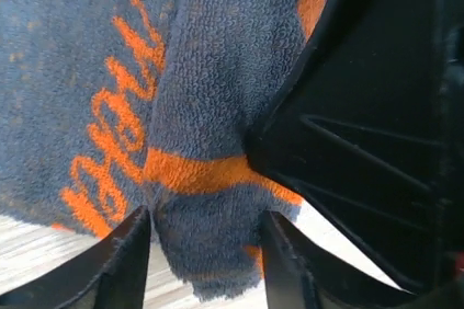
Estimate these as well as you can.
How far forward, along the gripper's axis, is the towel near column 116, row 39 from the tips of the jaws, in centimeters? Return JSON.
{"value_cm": 6.3}
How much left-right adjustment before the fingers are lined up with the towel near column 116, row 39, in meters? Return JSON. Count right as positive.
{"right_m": -0.036}
